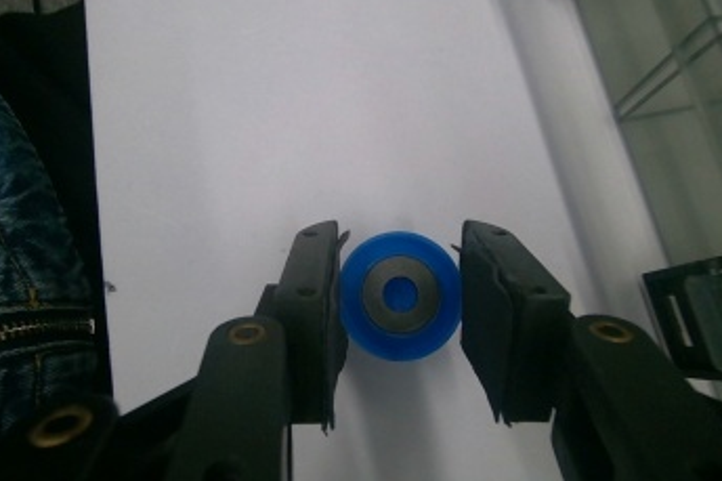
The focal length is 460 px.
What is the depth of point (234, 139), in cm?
13.0
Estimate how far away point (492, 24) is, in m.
0.138
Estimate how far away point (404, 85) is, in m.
0.133
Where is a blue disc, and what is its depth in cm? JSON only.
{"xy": [399, 286], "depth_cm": 9.3}
